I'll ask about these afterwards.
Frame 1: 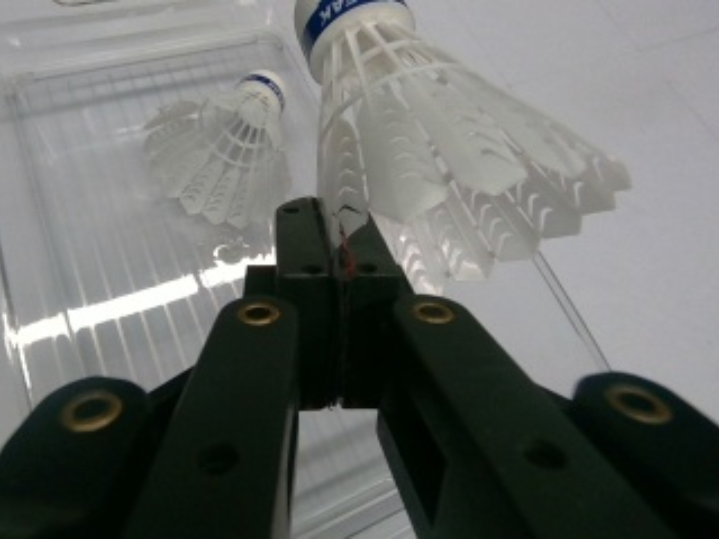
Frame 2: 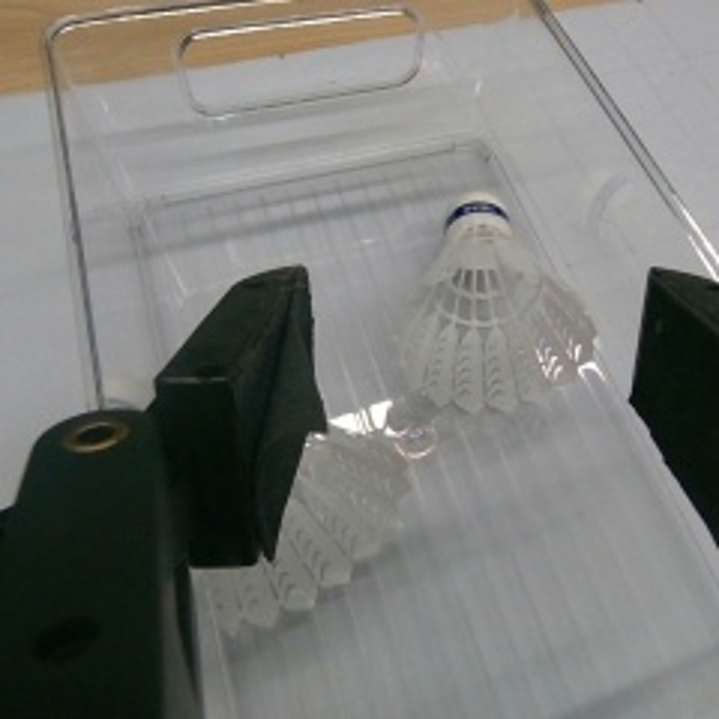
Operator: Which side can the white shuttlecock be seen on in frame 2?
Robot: Right
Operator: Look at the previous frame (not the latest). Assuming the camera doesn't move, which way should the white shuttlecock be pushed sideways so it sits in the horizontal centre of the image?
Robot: Right
